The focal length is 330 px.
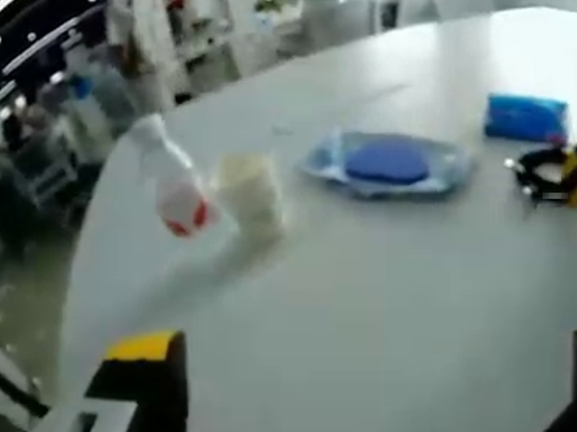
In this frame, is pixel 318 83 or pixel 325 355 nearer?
pixel 325 355

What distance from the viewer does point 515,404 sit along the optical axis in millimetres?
158

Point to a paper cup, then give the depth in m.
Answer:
(251, 193), 0.334 m

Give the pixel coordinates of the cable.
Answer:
(542, 173)

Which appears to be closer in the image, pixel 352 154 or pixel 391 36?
pixel 352 154

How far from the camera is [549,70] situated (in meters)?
0.523

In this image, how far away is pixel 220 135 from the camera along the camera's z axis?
69.4cm

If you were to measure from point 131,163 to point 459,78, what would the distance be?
796 millimetres

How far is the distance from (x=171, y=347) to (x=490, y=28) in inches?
54.06

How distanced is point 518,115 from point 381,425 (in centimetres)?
43.2

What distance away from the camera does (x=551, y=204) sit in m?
0.270

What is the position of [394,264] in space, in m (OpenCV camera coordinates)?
(0.097, 0.046, 0.294)

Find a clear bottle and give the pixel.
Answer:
[176,182]

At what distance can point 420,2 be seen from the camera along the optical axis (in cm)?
181.4

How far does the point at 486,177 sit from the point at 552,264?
15.0cm

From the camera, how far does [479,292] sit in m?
0.236

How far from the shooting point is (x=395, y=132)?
440mm

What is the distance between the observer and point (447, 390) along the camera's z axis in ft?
0.620

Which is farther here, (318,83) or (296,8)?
(296,8)

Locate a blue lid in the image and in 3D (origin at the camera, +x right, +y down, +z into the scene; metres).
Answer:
(384,162), at (0.121, -0.068, 0.402)

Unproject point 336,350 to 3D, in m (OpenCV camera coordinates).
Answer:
(0.034, 0.108, 0.248)

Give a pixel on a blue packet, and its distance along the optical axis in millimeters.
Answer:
(526, 115), 362 millimeters
